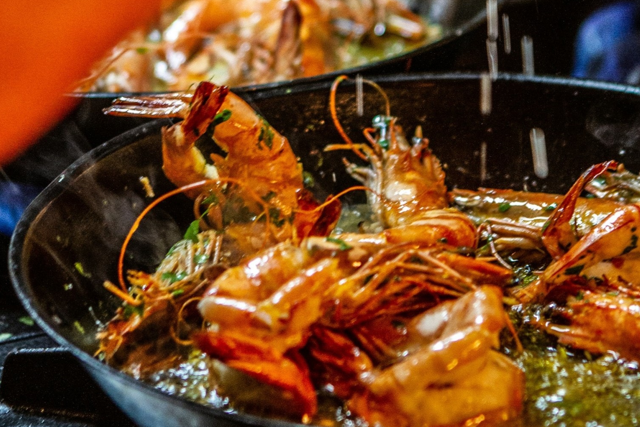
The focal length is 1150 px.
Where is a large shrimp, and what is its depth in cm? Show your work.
Pixel: (323, 298)
Edge pixels: (195, 339), (505, 270)
Apparent size = √((505 - 195)² + (339 - 270)²) = 318 px
Real size ≈ 9.4 cm
Depth = focal length · real size / apparent size = 1150 · 9.4 / 318 = 34.0 cm
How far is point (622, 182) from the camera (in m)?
0.423
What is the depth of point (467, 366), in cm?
32.0
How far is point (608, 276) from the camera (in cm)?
38.4
